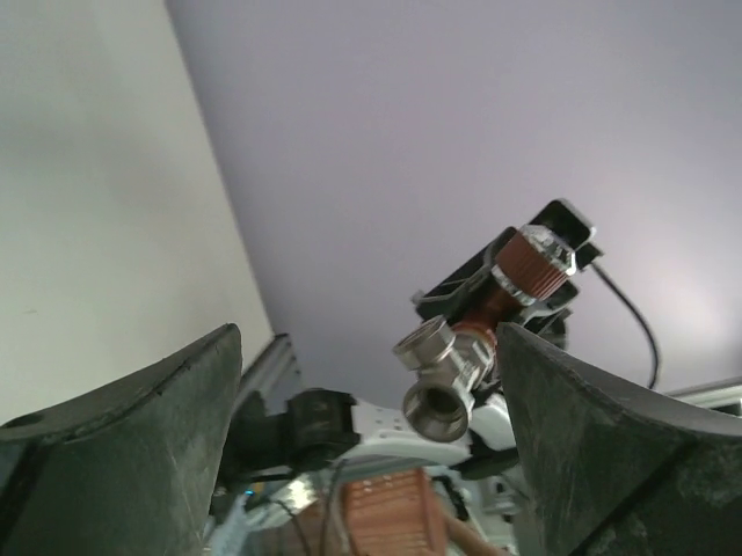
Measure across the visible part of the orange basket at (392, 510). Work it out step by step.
Real size: about 19.5 cm
Edge pixels: (347, 526), (441, 510)
Size in the image = sqrt((441 - 347)^2 + (526 - 510)^2) = 95 px
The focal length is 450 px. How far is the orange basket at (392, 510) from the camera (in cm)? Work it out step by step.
Distance = focal length * real size / size in the image = 450 * 19.5 / 95 = 92.4 cm
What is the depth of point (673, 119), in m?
0.728
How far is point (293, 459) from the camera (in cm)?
51.2
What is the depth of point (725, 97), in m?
0.714
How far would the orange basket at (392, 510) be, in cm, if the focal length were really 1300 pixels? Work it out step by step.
Distance = focal length * real size / size in the image = 1300 * 19.5 / 95 = 266.8 cm
